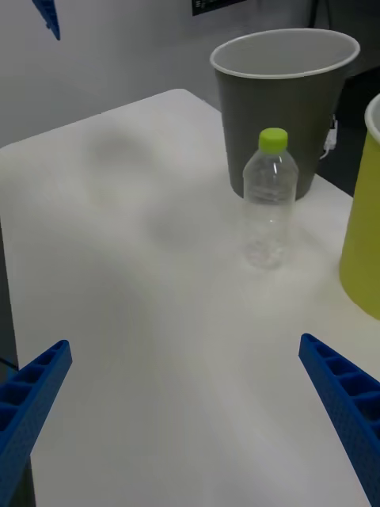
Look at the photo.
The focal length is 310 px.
In this image, is the bottle at x=271, y=211 narrower than 16 cm?
Answer:
yep
Compute the depth of the gray bin at x=280, y=102 in camera coordinates. Use centimeters.
Answer:
The gray bin at x=280, y=102 sits about 41.3 cm away.
Tell me the distance from the viewpoint to the bottle at x=271, y=211. Use centimeters.
Answer:
38.9 cm from the camera.
